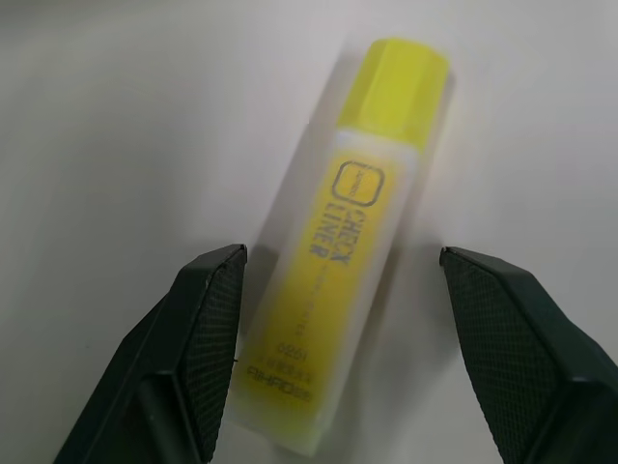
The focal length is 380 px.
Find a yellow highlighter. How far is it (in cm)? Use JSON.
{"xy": [294, 362], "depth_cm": 8.2}
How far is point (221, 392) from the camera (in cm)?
7.4
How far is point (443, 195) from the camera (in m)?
0.110
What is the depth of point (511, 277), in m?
0.073
